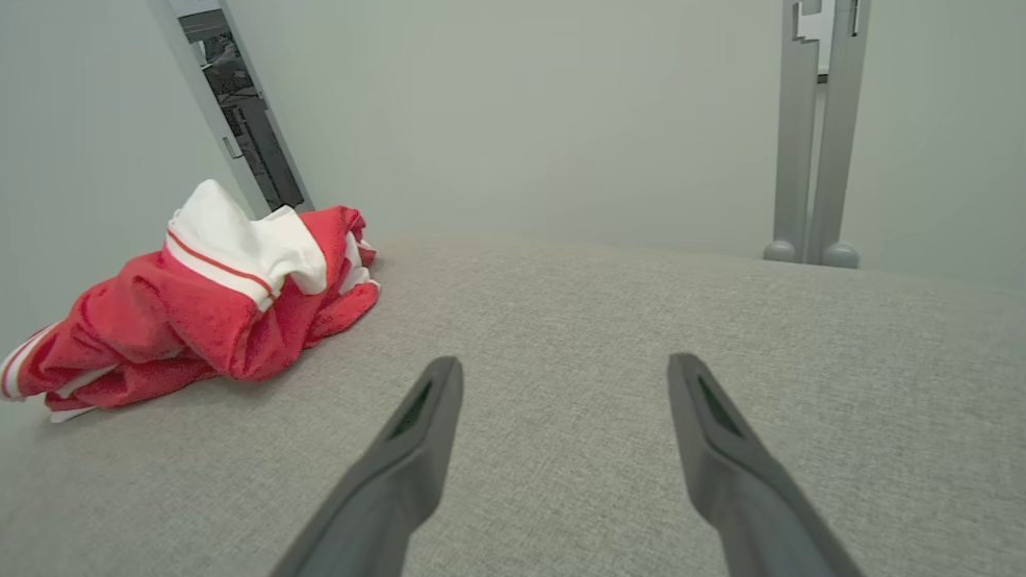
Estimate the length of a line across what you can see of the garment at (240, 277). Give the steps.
Real size ≈ 26.3 cm
Edges: (46, 404), (349, 207)
Apparent size = √((349 − 46)² + (404 − 207)²) = 361 px
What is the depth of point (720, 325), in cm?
29.0
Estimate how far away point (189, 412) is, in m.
0.325
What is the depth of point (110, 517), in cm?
26.6
